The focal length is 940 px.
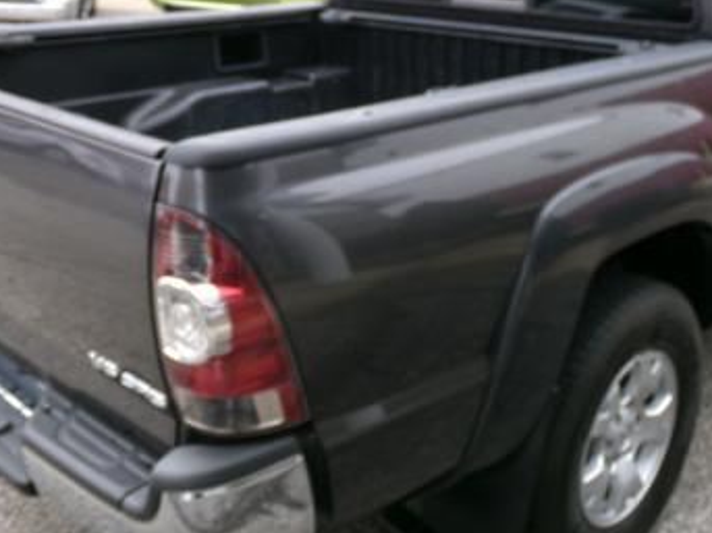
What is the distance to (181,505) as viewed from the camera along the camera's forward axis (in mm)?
1646

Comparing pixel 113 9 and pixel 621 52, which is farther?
pixel 113 9

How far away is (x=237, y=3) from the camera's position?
9494 mm

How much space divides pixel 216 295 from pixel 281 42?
221 cm

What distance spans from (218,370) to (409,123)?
57 cm

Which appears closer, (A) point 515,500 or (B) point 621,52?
(A) point 515,500

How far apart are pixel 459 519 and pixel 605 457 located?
1.46ft

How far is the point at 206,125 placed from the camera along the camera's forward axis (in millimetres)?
3268

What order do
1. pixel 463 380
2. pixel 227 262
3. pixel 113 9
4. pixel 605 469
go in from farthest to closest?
pixel 113 9 > pixel 605 469 > pixel 463 380 > pixel 227 262

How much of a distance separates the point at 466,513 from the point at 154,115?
1.73 m

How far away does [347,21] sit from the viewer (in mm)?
3621

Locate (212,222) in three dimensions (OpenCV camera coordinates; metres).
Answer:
(-0.23, -0.07, 1.54)

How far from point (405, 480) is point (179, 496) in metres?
0.47

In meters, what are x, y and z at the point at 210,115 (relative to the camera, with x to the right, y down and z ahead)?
(-0.50, -0.53, 3.29)

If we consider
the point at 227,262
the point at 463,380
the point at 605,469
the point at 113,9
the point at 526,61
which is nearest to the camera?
the point at 227,262

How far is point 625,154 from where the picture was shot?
218 cm

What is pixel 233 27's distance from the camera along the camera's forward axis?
342 centimetres

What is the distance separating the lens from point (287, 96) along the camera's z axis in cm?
345

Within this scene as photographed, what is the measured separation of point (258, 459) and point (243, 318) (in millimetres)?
255

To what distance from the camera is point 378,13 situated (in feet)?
11.7

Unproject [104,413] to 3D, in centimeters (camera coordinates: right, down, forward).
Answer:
(-50, 30, 196)

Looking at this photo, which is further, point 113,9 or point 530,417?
point 113,9

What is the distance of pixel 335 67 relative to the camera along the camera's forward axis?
12.1 ft
